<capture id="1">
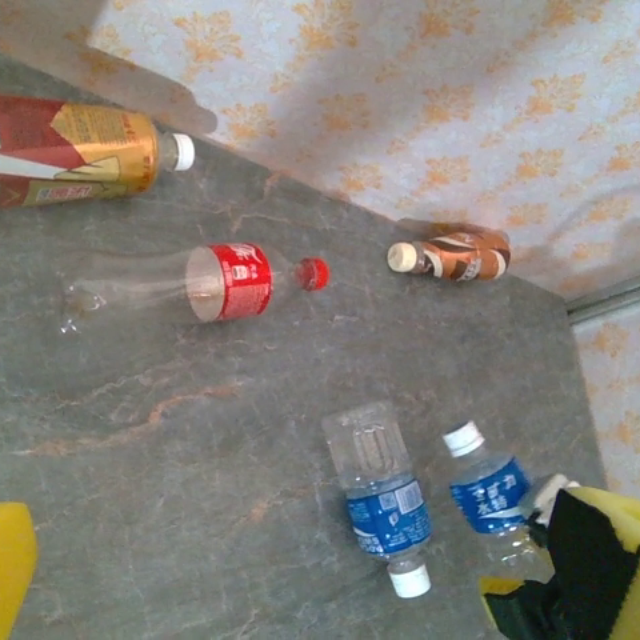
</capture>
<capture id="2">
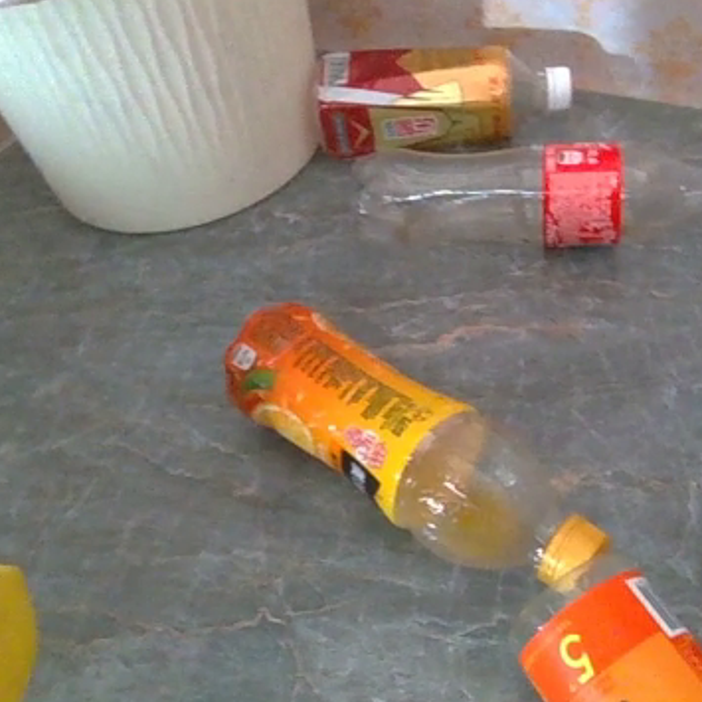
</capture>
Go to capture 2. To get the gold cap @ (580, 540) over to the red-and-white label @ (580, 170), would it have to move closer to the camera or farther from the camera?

farther

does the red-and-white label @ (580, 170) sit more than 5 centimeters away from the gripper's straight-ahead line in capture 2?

yes

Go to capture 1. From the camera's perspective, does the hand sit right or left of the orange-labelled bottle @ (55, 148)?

right

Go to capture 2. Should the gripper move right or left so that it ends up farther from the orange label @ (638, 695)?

left

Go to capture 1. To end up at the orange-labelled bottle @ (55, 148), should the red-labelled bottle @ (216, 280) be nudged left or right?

left

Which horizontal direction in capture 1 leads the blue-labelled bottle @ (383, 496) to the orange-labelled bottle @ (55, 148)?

left

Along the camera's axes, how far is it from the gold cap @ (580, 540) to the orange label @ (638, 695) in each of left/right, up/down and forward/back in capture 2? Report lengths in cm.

right by 0.8 centimeters, down by 3.5 centimeters, back by 5.3 centimeters

